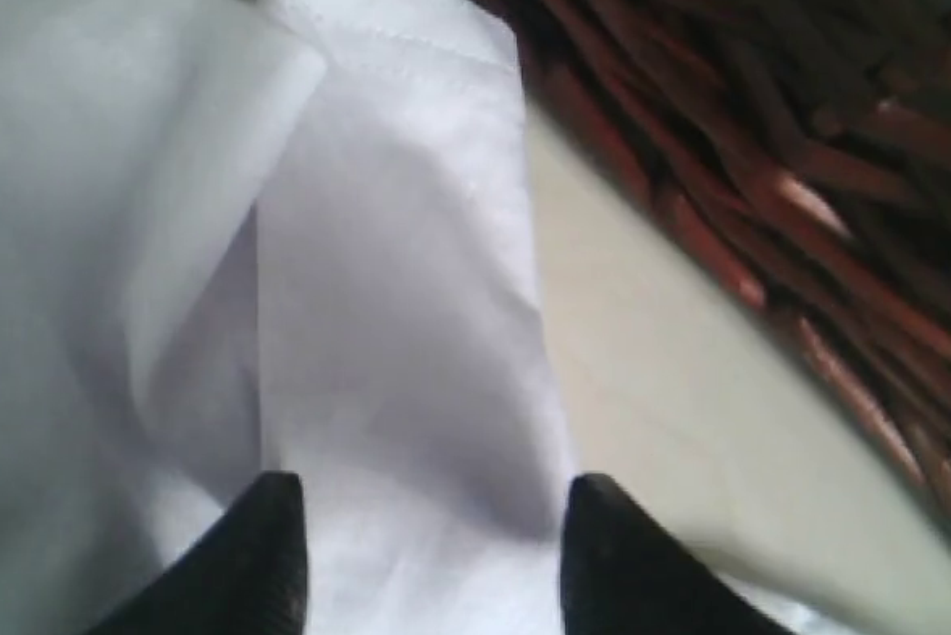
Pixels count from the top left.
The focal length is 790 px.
If the white cloth seen at (138, 341) were dragged vertically to the bottom of the photo, would the bottom-right quarter contain it?
no

Which side of the white cloth seen at (138, 341) would you tap to send it toward the middle of the picture, right or left?
left

